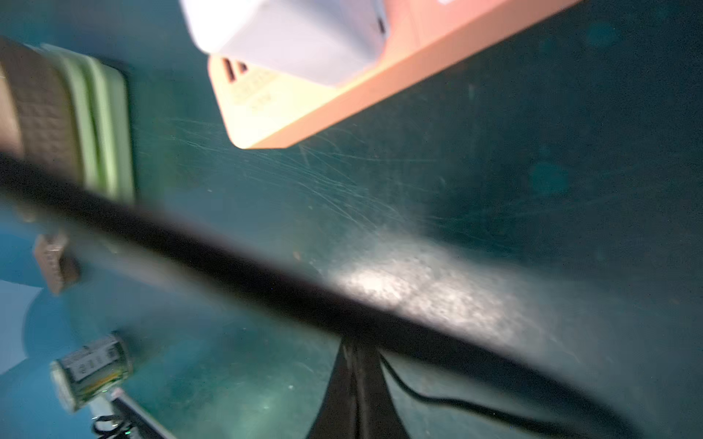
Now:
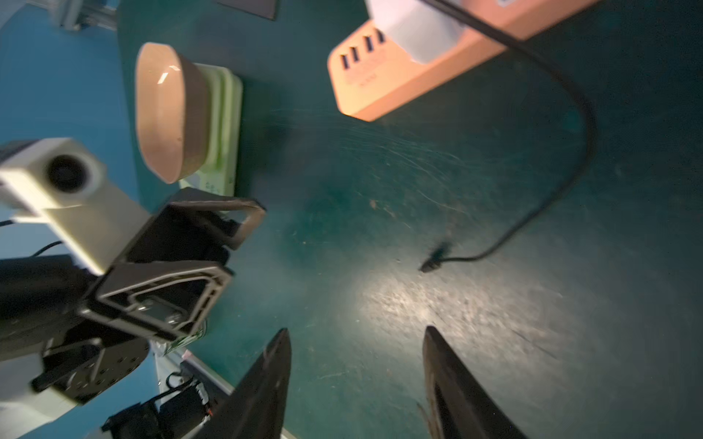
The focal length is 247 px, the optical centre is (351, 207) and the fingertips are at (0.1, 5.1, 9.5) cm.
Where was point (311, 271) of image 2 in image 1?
[235, 323]
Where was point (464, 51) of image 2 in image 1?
[390, 70]
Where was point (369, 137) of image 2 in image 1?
[285, 169]
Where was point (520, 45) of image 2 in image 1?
[476, 60]
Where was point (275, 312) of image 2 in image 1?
[201, 363]
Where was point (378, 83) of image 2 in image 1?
[275, 110]
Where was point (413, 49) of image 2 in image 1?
[304, 72]
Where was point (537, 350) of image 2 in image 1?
out of view
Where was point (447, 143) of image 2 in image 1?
[381, 189]
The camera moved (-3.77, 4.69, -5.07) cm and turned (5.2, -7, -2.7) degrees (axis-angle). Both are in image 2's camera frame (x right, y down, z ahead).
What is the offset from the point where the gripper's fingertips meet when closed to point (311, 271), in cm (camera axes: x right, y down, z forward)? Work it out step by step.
Match in image 1: (235, 323)
Lens distortion: small
Corrected for the turn = (235, 323) rotated by (-5.2, 7, 2.7) degrees = (260, 340)
Shift in y = 340 - 271 = 69 px
Pixels from centre = 340 - 207 = 133 px
Depth = (focal length * move down - pixels from centre * move ahead) / shift = (247 * 4.69 - 133 * (-5.07)) / 69 = (1158.43 - (-674.31)) / 69 = 1832.74 / 69 = 26.6 cm
Right of the camera ~ -4.2 cm
Down from the camera ~ 6.4 cm
From the fingertips = (right, down, depth) - fingertips = (-4.2, 6.4, 26.6) - (0.1, 5.1, 9.5) = (-4.3, 1.3, 17.1) cm
Is that point where the fingertips would close? no
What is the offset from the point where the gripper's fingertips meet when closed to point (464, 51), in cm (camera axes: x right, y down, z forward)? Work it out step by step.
Match in image 1: (390, 70)
Lens distortion: small, but non-square pixels can throw off triangulation
Depth by eye ~ 14.4 cm
Right of the camera ~ 6.6 cm
Down from the camera ~ -8.5 cm
From the fingertips = (right, down, depth) - fingertips = (6.6, -8.5, 14.4) - (0.1, 5.1, 9.5) = (6.5, -13.6, 4.9) cm
Is that point where the fingertips would close? no
